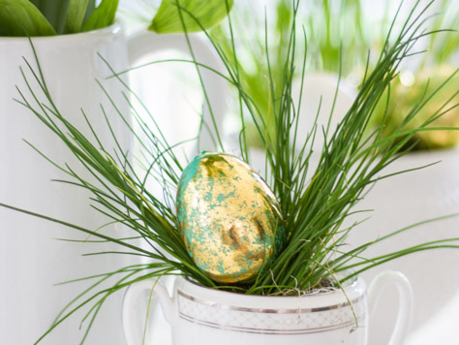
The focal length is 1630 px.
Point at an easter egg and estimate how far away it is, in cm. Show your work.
Pixel: (228, 217)
Edge pixels: (204, 152), (249, 279)
Size in the image = √((249 - 204)² + (279 - 152)²) = 135 px
Physical size ≈ 5.5 cm
Distance = focal length · physical size / size in the image = 1630 · 5.5 / 135 = 66.4 cm
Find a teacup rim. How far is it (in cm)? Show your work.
Pixel: (273, 298)
Edge pixels: (176, 293), (364, 295)
Size in the image = √((364 - 176)² + (295 - 293)²) = 188 px
Physical size ≈ 7.6 cm
Distance = focal length · physical size / size in the image = 1630 · 7.6 / 188 = 65.9 cm
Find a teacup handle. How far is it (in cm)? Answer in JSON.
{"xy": [395, 333], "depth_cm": 71.2}
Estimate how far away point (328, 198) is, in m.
0.671
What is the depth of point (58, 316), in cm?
69.7
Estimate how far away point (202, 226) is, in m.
0.662
